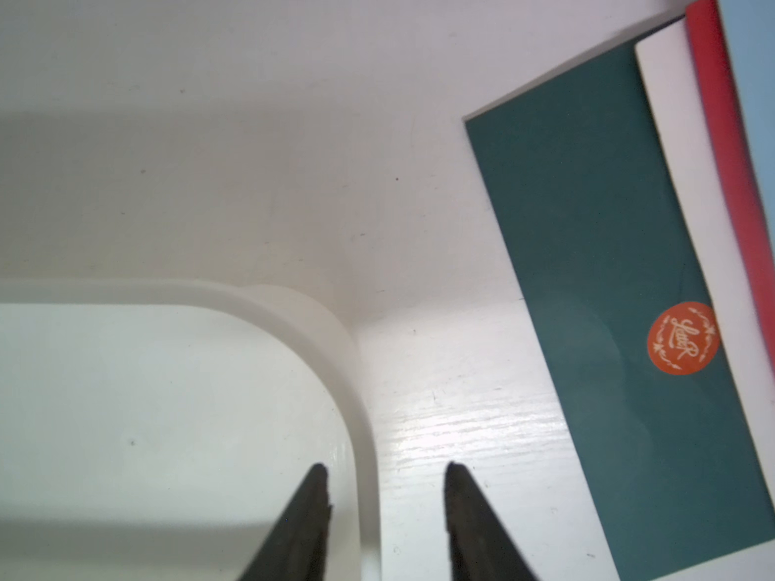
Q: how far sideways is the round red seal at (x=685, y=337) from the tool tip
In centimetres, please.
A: Right by 12 cm
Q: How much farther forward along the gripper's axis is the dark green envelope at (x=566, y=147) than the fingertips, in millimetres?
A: 79 mm
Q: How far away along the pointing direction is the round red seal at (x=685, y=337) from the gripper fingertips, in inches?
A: 2 in
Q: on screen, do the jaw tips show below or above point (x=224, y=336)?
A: Below
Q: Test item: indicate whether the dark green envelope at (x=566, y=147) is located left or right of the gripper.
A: Right
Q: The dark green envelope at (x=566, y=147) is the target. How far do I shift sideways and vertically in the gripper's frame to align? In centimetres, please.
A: Right by 7 cm and up by 8 cm
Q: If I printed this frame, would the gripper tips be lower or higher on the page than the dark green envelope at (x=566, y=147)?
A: Lower
